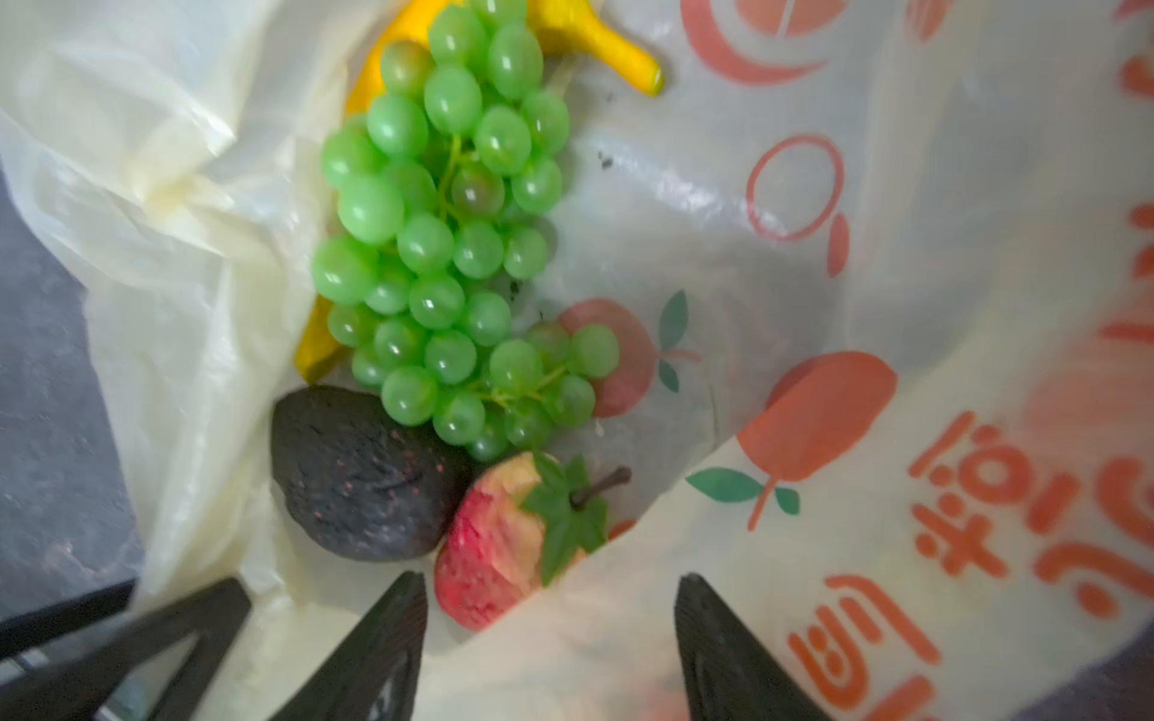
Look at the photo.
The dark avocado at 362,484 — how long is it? approximately 7.5 cm
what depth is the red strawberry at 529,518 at approximately 12.5 cm
